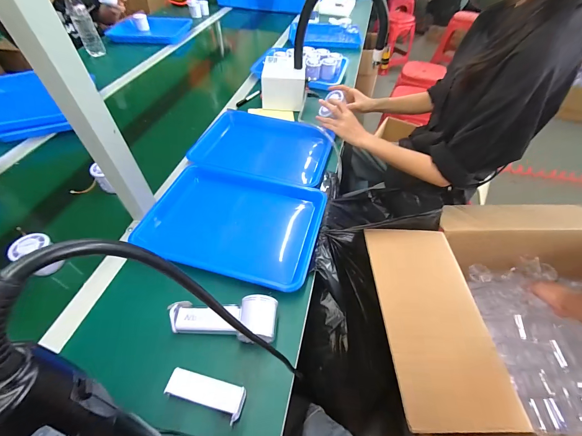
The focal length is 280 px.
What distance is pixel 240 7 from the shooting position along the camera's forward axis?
1725 millimetres

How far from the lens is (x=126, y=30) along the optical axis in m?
1.40

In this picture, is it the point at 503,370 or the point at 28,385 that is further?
the point at 503,370

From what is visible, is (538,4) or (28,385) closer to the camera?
(28,385)

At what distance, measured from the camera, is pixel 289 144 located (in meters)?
0.90

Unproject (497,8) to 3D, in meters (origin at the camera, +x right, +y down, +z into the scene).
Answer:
(0.467, -0.474, 0.627)

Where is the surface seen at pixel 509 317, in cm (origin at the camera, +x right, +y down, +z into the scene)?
(52.6, 24.0, 66.5)

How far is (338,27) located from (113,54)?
1.07 metres

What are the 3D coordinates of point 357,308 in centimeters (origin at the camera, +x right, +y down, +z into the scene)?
(15.1, 20.6, 62.7)

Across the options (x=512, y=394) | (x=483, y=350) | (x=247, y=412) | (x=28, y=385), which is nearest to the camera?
(x=28, y=385)

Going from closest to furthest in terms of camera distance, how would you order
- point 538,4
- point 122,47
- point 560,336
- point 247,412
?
1. point 247,412
2. point 538,4
3. point 560,336
4. point 122,47

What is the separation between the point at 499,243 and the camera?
2.164ft

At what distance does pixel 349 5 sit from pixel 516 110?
173.9 centimetres

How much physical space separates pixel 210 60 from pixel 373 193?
5.841 feet

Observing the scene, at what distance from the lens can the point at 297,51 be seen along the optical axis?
0.85m

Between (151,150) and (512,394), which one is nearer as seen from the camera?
(512,394)

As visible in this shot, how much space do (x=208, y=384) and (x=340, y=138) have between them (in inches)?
25.97

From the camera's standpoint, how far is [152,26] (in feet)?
4.74

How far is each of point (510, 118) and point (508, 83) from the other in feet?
0.22

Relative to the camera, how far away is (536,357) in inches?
23.90

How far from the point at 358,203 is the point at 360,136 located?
0.18 metres

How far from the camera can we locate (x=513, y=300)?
67.2cm

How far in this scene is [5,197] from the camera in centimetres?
66.6
